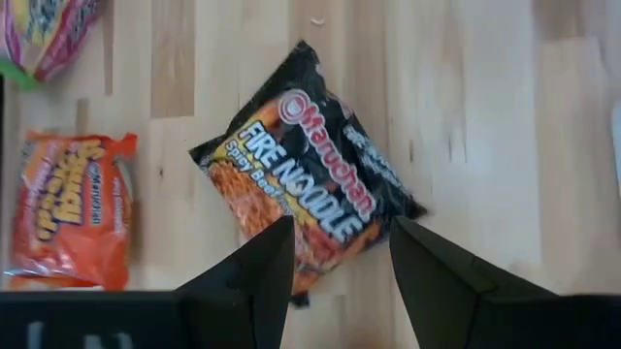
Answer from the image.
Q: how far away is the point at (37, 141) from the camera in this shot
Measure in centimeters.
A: Approximately 28.1 cm
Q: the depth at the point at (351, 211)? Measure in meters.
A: Approximately 0.203 m
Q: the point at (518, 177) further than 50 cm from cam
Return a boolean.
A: False
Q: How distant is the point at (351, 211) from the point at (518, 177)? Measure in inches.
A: Approximately 4.7 in
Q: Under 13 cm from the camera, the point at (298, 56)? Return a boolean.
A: False
